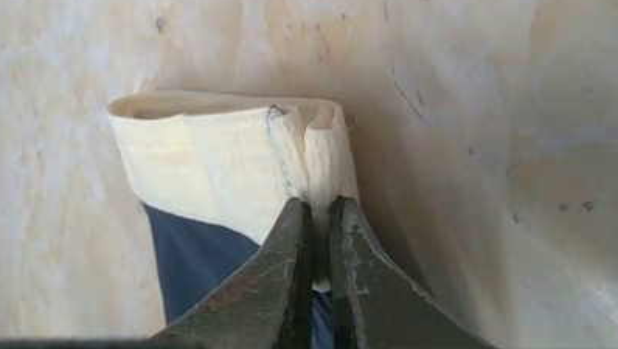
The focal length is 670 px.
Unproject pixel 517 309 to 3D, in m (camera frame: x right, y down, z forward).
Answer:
(0.048, 0.031, 0.154)

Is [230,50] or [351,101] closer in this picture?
[351,101]

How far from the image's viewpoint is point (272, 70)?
20.3 cm

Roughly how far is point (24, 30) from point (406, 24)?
266 millimetres

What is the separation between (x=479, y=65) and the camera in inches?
5.74

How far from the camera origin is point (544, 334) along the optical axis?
0.150m

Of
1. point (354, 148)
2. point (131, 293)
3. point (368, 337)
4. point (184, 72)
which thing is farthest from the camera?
point (131, 293)

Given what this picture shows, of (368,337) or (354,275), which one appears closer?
(368,337)

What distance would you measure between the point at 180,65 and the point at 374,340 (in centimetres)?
18.7

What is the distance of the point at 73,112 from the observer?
32.9cm

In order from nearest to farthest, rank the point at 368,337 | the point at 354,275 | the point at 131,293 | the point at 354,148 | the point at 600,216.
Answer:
the point at 368,337 < the point at 354,275 < the point at 600,216 < the point at 354,148 < the point at 131,293

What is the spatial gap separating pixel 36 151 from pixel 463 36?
30.0 cm

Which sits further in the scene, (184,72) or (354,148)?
(184,72)

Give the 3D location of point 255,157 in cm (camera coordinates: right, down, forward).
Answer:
(-1.2, -0.4, 15.9)

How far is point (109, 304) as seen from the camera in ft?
1.136

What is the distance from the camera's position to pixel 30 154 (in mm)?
392

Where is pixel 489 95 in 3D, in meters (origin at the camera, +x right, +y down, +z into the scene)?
(0.040, -0.018, 0.146)

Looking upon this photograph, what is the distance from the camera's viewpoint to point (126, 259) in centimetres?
31.9

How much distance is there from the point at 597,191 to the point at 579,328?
0.031 meters

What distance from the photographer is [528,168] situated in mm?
143

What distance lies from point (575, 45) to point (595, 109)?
13 millimetres

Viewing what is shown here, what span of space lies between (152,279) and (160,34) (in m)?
0.111

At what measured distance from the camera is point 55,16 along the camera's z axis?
1.056 ft
